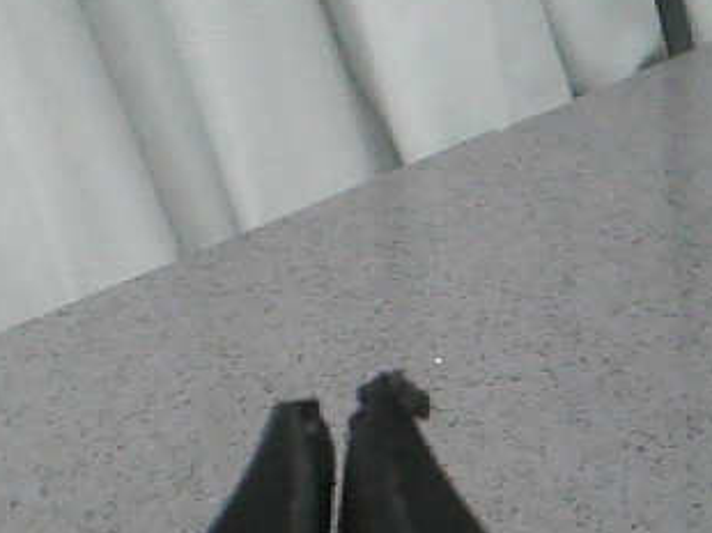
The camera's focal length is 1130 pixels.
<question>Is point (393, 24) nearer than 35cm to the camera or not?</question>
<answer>no</answer>
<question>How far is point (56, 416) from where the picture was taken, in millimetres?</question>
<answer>The depth is 554mm.</answer>
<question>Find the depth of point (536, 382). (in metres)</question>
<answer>0.501m, roughly.</answer>
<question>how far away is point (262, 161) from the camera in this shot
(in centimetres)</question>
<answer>Somewhere near 67.3cm.</answer>
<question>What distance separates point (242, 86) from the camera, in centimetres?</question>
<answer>Approximately 64.6cm.</answer>
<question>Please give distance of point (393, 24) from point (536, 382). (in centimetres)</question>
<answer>Roughly 27.4cm.</answer>
